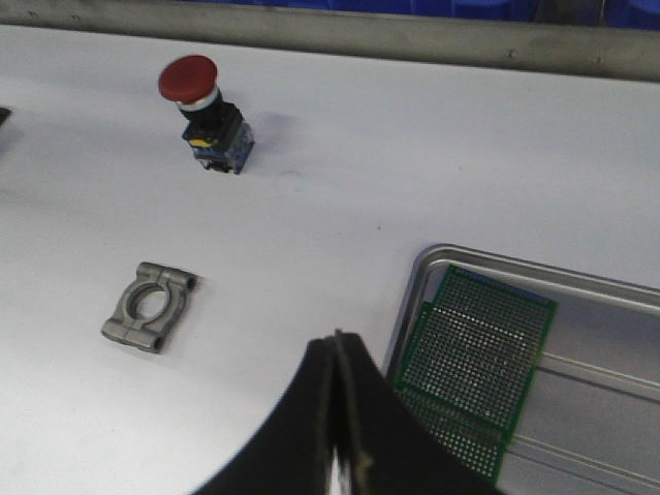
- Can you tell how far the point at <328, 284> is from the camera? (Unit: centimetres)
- 31.1 centimetres
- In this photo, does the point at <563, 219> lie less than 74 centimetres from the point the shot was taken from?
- yep
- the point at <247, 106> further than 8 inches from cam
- yep
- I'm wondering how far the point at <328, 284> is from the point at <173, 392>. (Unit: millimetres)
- 109 millimetres
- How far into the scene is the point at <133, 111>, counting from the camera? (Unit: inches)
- 16.9 inches
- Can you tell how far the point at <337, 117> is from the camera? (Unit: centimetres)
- 38.3 centimetres
